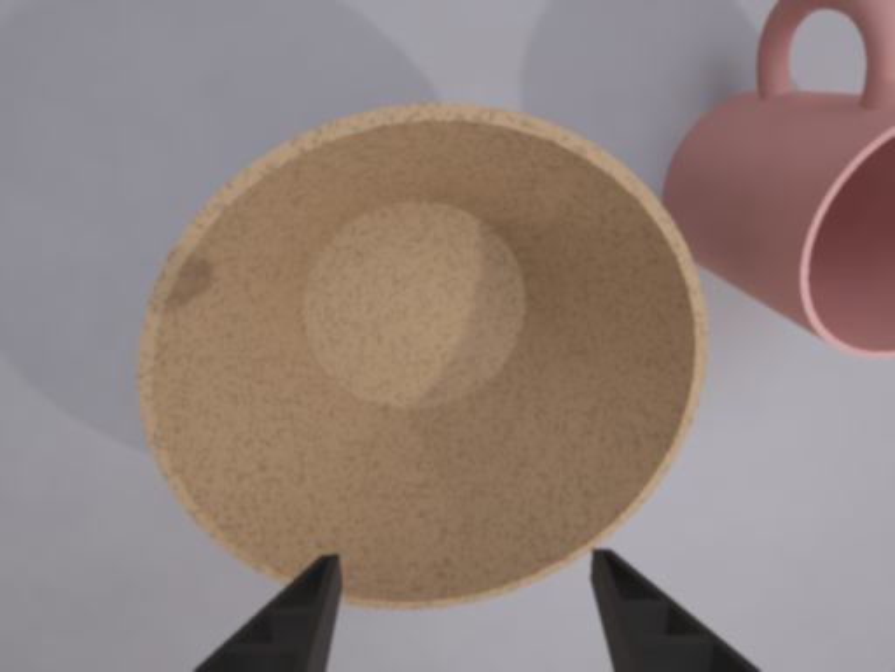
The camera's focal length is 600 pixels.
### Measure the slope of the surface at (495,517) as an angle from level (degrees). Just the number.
65

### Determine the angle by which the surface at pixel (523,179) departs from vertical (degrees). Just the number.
26

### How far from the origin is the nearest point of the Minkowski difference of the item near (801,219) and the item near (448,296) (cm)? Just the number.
2.4

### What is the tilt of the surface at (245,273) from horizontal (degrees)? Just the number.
64

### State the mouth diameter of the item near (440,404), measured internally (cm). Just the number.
15.8

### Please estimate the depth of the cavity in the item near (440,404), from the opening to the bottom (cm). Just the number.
7.1

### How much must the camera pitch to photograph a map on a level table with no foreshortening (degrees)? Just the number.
26

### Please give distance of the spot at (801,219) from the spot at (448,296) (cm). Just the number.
12.3

